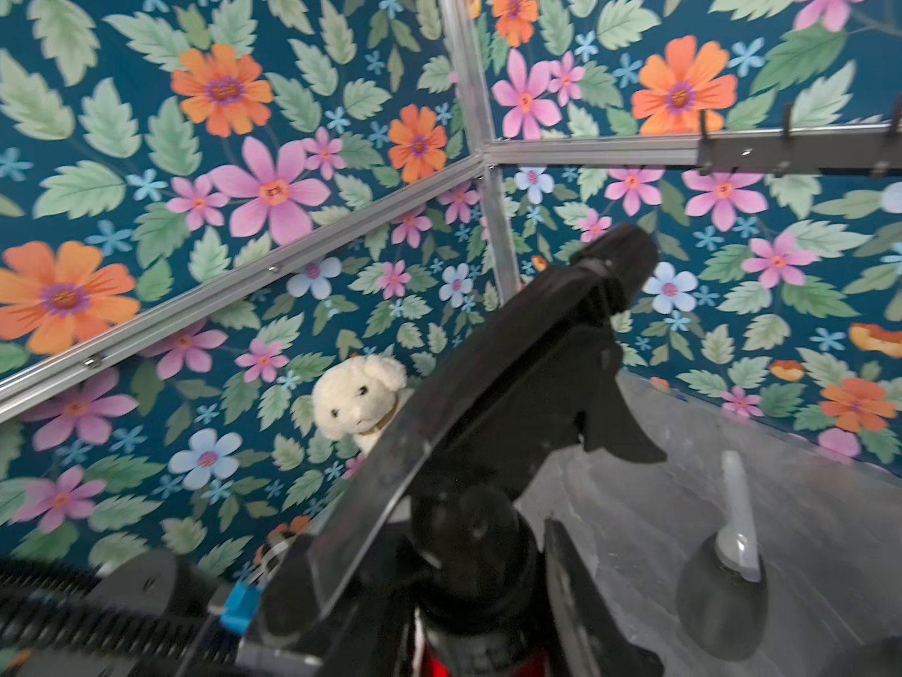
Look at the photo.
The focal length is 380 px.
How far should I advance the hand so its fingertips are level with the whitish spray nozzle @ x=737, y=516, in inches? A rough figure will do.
About 6in
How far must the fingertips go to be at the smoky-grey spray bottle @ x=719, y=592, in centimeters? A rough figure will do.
About 40cm
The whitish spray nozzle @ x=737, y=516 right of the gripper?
Yes
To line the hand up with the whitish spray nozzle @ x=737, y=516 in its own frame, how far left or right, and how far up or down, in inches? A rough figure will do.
9in right, 7in down
